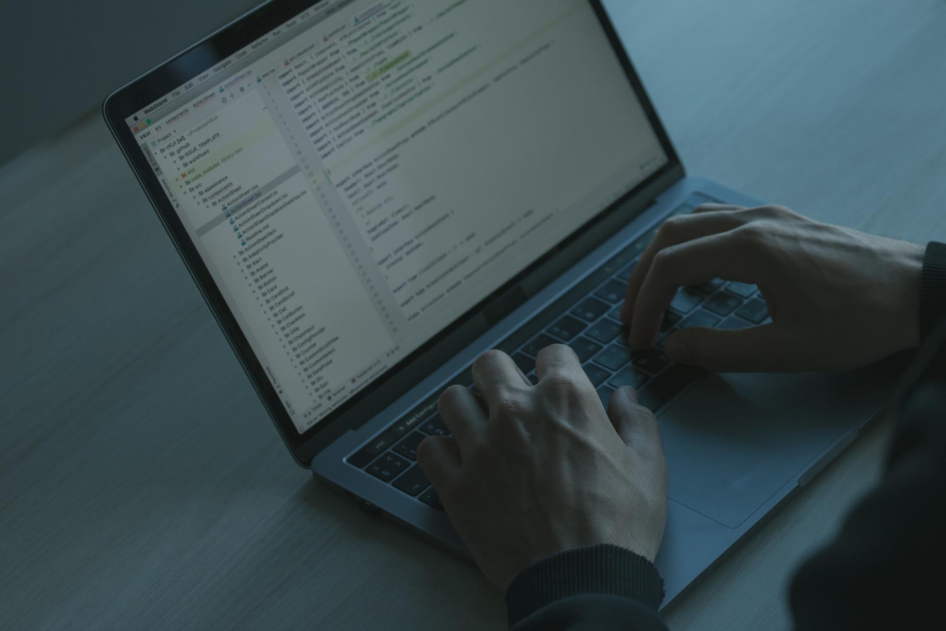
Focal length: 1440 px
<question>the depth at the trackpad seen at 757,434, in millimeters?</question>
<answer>708 millimeters.</answer>
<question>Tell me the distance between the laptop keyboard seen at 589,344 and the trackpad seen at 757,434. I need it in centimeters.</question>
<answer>Around 11.3 centimeters, point to point.</answer>
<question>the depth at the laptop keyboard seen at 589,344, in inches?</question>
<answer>It's 30.7 inches away.</answer>
